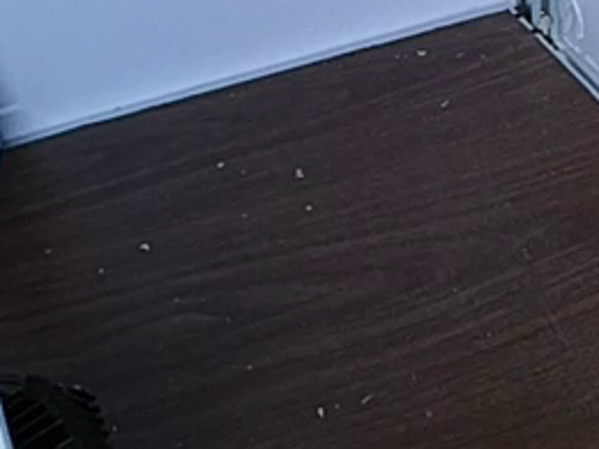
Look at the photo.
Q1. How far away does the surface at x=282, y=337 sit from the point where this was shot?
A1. Approx. 42.2 centimetres.

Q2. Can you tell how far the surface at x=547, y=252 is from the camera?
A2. Approx. 43.5 centimetres.

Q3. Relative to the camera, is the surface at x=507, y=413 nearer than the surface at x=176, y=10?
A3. Yes.

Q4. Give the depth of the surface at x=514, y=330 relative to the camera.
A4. Approx. 40.0 centimetres.

